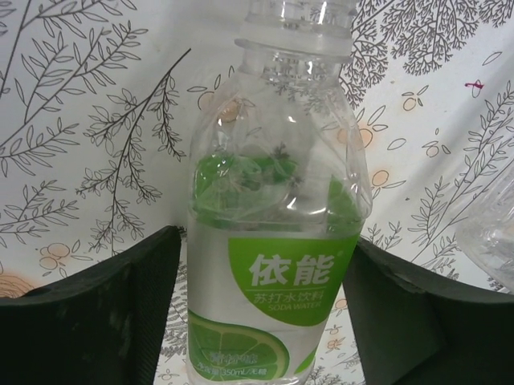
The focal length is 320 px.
closest to claw, the bottle @ 281,190 or the white cap: bottle
